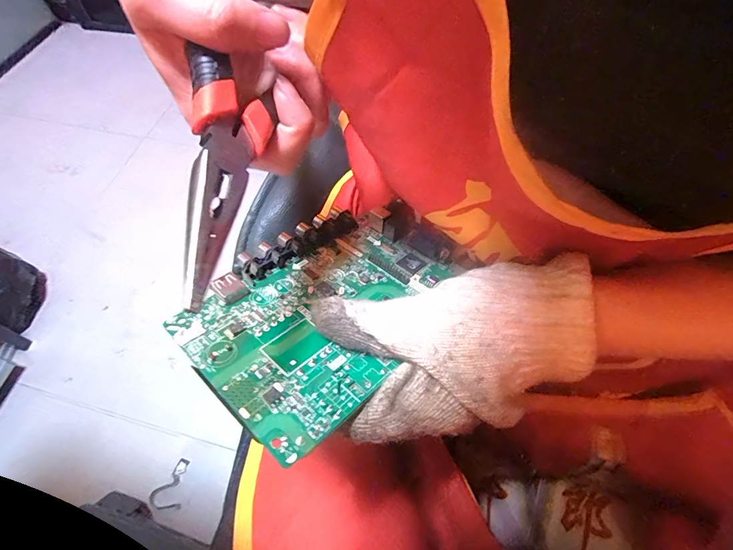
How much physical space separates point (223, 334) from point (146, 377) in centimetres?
83.7

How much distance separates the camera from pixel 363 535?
0.219m

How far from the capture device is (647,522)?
23.3 centimetres

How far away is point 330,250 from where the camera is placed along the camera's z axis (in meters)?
0.235

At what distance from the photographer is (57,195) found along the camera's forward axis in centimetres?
119.1

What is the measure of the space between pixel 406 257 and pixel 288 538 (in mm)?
172

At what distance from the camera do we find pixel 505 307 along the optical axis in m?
0.162

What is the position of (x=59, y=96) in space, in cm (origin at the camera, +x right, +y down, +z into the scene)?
(-119.1, -69.3, 149.8)

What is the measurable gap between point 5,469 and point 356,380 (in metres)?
1.007

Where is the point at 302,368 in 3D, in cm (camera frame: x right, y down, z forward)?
(-2.9, 4.2, 17.4)

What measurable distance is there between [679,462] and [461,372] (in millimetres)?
185

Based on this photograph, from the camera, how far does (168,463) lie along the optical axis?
2.524 ft

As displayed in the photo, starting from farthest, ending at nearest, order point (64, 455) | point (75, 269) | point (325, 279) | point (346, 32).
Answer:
1. point (75, 269)
2. point (64, 455)
3. point (325, 279)
4. point (346, 32)

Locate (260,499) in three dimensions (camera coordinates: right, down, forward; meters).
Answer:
(-0.065, 0.136, 0.234)

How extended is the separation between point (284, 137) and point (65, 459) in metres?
0.940

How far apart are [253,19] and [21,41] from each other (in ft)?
6.761

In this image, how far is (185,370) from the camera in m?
0.894

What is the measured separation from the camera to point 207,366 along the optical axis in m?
0.171

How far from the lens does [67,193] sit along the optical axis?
120.7 cm

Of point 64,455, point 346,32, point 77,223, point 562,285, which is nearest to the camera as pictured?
point 346,32

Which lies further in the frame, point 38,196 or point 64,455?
point 38,196

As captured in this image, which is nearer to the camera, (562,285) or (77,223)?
(562,285)

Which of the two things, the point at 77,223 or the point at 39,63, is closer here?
the point at 77,223
